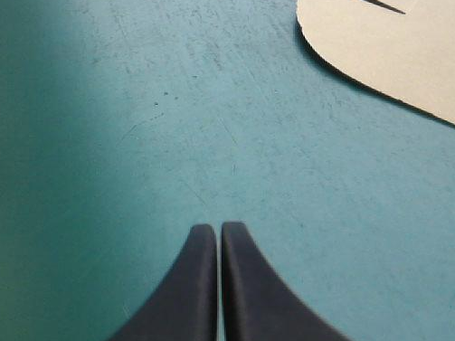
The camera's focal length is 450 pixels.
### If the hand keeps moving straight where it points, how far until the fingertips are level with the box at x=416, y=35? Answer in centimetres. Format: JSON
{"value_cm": 30.6}

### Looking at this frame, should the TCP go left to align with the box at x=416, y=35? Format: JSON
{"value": false}

